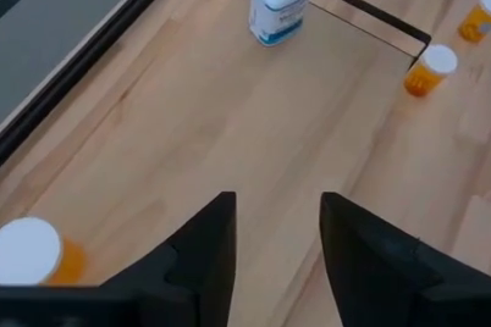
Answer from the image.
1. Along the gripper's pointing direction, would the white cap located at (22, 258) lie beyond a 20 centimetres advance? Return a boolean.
False
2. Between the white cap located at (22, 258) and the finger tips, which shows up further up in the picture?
The finger tips are further up in the picture.
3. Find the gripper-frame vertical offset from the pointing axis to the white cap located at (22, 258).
You'd move 9.4 centimetres down.
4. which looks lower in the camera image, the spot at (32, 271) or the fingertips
The spot at (32, 271) is lower in the camera image.
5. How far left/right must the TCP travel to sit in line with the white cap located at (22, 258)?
15.0 centimetres left, more or less.
